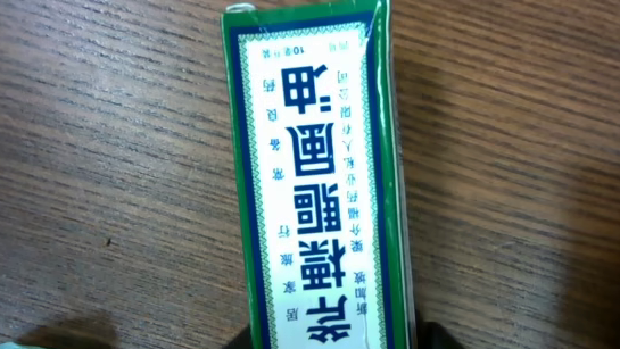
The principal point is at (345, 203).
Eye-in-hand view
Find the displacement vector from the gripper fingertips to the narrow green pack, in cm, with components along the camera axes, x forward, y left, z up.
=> (-2.7, 0.6, 6.3)
